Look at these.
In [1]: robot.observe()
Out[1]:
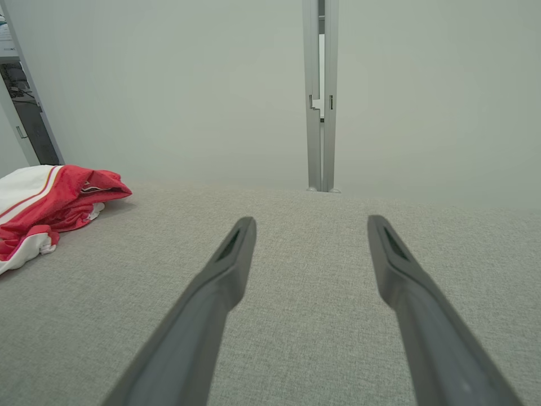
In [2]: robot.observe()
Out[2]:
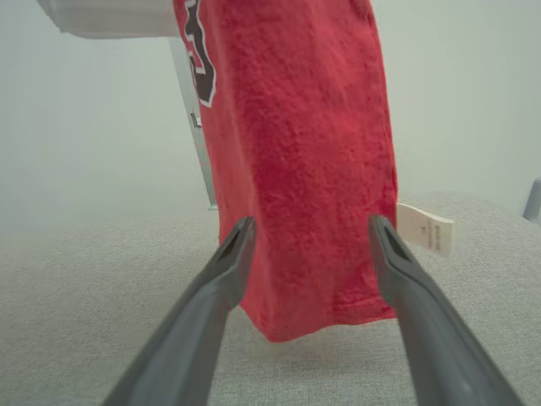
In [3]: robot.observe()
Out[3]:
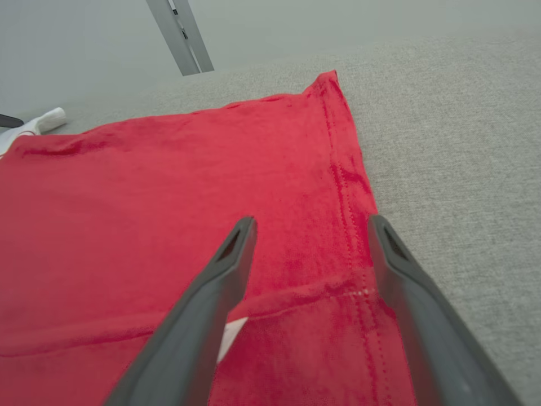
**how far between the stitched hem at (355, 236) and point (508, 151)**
10.7cm

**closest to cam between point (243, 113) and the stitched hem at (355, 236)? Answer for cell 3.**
The stitched hem at (355, 236)

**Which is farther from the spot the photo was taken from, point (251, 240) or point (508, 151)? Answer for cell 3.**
Point (508, 151)

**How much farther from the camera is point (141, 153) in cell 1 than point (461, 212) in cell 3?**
87.2cm

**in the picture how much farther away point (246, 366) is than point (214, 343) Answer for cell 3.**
3.5cm

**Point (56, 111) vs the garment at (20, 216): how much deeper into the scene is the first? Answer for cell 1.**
64.6cm

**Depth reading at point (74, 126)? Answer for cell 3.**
29.1cm

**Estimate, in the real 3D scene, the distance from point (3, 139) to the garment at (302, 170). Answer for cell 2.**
98.6cm

